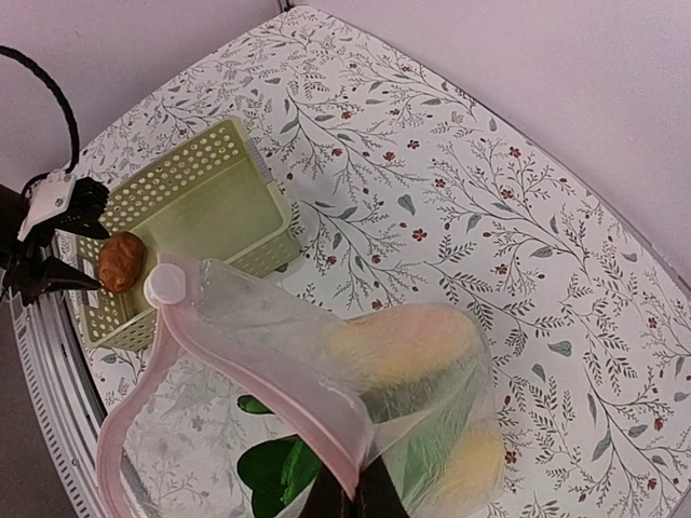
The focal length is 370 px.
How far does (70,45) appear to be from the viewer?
493 millimetres

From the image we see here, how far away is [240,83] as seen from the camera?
61.1 cm

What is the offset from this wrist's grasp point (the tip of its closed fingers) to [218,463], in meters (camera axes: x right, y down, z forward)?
(-0.149, 0.185, 0.266)

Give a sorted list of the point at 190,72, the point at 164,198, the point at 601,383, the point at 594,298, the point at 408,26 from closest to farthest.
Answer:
the point at 601,383 → the point at 594,298 → the point at 164,198 → the point at 408,26 → the point at 190,72

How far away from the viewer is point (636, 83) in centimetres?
28.5

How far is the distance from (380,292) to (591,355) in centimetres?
26.2

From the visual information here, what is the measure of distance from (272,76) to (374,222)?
364 millimetres

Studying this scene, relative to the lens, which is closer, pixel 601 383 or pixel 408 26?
pixel 601 383

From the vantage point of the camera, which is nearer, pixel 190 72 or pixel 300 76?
pixel 300 76

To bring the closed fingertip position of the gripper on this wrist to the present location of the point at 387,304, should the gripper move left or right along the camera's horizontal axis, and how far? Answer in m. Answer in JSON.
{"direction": "right", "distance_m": 0.044}

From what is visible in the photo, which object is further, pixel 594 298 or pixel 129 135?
pixel 129 135

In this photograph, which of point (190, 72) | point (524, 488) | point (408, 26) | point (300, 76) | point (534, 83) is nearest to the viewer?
point (524, 488)

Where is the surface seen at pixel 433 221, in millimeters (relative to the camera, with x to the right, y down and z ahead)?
(106, -43, 443)

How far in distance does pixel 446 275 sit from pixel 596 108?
0.944 ft

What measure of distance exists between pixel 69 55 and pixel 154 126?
25.7cm

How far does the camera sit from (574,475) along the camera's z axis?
0.299 meters

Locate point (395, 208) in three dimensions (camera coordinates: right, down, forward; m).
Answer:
(0.061, -0.060, 0.457)

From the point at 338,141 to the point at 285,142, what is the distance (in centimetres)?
8.1

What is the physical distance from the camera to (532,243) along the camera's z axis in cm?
41.4

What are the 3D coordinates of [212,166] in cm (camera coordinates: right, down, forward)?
(-19.7, -13.1, 50.2)

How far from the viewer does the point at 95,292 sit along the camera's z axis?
413mm

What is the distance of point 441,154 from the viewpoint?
0.483m

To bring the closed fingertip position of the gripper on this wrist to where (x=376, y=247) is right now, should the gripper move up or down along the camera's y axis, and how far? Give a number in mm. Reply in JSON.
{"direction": "up", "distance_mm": 63}

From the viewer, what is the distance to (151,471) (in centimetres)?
36.0

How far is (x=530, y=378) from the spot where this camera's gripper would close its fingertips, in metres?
0.336

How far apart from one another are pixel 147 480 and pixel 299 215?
40.2 cm

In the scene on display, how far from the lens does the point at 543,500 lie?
295 mm
